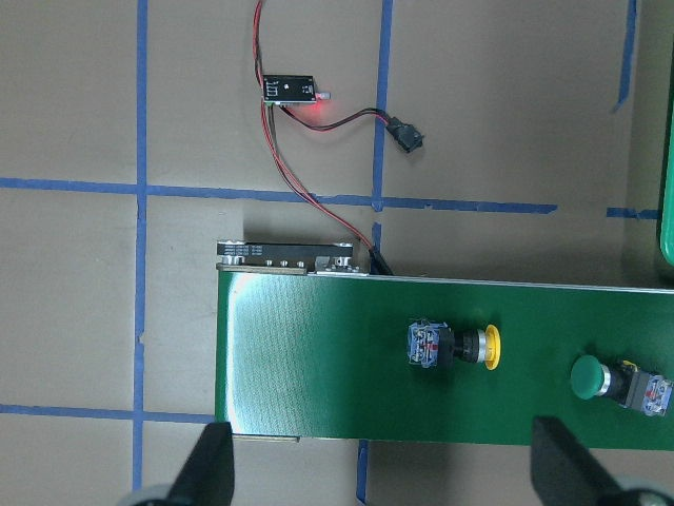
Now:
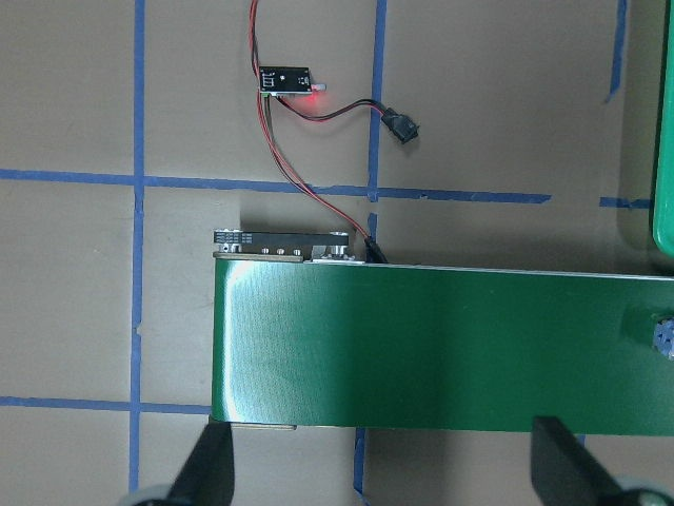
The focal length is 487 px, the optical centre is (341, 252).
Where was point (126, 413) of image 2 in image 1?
[129, 422]
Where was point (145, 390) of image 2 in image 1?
[149, 399]
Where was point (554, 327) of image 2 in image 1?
[559, 341]
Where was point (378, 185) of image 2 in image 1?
[383, 194]
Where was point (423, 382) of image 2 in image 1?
[427, 395]
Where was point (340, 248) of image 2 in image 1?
[344, 259]
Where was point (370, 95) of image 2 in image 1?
[374, 104]
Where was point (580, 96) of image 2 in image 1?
[588, 105]
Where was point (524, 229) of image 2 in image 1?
[530, 239]
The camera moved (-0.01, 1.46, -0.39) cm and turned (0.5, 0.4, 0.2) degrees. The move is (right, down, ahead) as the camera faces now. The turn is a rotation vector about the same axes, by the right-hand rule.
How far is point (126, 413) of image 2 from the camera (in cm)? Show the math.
Same point in image 1: (129, 422)
Lens distortion: small
With the camera's turn undone = (129, 422) rotated by (-0.5, -0.4, -0.2) degrees = (125, 428)
Shift in y = 428 - 413 = 15 px
Pixels from centre = 428 - 252 = 176 px
Depth = (focal length · move down - pixels from centre · move ahead) / shift = (487 · 1.46 - 176 · (-0.39)) / 15 = (711.02 - (-68.64)) / 15 = 779.66 / 15 = 52.0 cm
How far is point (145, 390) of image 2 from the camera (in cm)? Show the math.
Same point in image 1: (149, 399)
Lens distortion: small
With the camera's turn undone = (149, 399) rotated by (-0.5, -0.4, -0.2) degrees = (145, 405)
Shift in y = 405 - 390 = 15 px
Pixels from centre = 405 - 252 = 153 px
Depth = (focal length · move down - pixels from centre · move ahead) / shift = (487 · 1.46 - 153 · (-0.39)) / 15 = (711.02 - (-59.67)) / 15 = 770.69 / 15 = 51.4 cm
